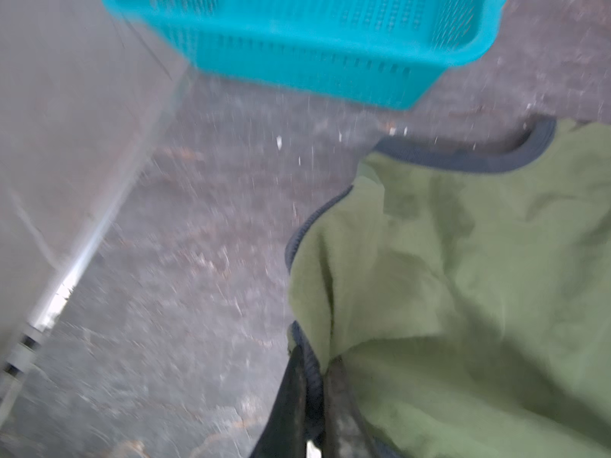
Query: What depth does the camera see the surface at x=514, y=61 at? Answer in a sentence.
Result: Looking through the camera, the surface at x=514, y=61 is about 28.4 centimeters away.
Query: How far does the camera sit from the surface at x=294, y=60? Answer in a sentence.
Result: The distance from the camera to the surface at x=294, y=60 is 25.3 centimeters.
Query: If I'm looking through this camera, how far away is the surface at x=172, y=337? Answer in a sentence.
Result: Seen from the camera, the surface at x=172, y=337 lies at a depth of 26.9 centimeters.
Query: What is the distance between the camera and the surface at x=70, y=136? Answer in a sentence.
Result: The distance between the camera and the surface at x=70, y=136 comes out to 31.8 centimeters.
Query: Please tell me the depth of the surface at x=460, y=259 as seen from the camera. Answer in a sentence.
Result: In this image, the depth of the surface at x=460, y=259 is roughly 22.2 centimeters.
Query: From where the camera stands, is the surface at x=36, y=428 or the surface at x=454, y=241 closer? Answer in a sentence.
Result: Between the surface at x=36, y=428 and the surface at x=454, y=241, the one more in the foreground is the surface at x=454, y=241.
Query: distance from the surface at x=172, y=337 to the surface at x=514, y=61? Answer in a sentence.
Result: The distance from the surface at x=172, y=337 to the surface at x=514, y=61 is 47.7 centimeters.
